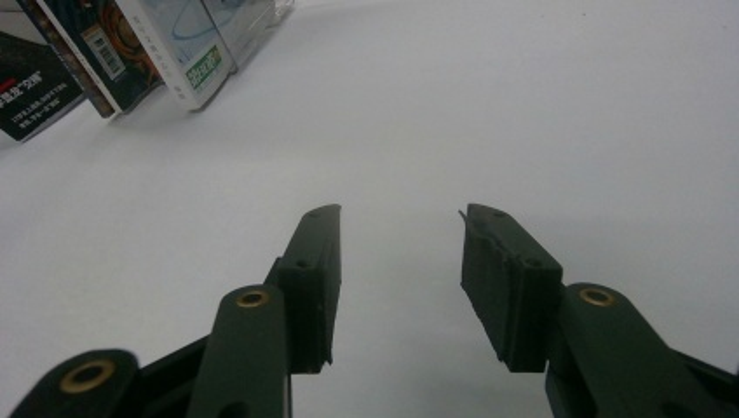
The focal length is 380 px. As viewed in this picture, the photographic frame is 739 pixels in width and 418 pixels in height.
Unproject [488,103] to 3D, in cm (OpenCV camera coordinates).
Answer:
(6.9, -6.1, 21.9)

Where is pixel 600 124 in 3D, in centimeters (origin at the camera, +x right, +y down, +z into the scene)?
(11.5, -4.2, 18.7)

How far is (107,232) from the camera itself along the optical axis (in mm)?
231

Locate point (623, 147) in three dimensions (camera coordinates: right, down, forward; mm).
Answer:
(118, -29, 174)

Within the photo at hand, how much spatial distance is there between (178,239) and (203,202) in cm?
2.7

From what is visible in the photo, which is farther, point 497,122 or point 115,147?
point 115,147

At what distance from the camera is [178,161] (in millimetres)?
264

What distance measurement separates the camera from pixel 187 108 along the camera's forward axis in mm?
299

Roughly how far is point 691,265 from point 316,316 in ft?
0.451

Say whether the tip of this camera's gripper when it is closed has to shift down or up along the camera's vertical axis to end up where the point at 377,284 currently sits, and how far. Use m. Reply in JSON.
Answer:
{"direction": "down", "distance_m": 0.025}

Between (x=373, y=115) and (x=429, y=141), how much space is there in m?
0.048

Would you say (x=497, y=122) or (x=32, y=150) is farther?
(x=32, y=150)

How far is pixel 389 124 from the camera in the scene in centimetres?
23.0

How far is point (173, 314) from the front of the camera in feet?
0.580

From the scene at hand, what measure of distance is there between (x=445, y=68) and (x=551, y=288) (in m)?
0.215

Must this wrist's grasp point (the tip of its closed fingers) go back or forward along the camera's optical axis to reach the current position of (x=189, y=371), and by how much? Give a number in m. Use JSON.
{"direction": "back", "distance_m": 0.047}

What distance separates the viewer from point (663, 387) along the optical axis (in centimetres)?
5.1

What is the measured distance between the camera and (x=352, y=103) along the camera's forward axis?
0.255m

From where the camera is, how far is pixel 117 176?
0.271m

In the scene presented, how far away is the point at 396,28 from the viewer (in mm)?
313

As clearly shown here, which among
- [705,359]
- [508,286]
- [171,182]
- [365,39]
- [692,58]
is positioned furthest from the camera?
[365,39]

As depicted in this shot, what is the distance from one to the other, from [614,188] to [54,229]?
1.065 ft

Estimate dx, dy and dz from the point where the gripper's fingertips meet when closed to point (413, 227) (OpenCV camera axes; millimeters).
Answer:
(12, 2, 63)

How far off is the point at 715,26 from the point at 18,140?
0.545 meters

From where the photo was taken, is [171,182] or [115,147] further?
[115,147]

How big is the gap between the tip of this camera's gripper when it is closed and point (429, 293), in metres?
0.050

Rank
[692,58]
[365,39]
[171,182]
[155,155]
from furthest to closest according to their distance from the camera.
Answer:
[365,39]
[155,155]
[171,182]
[692,58]
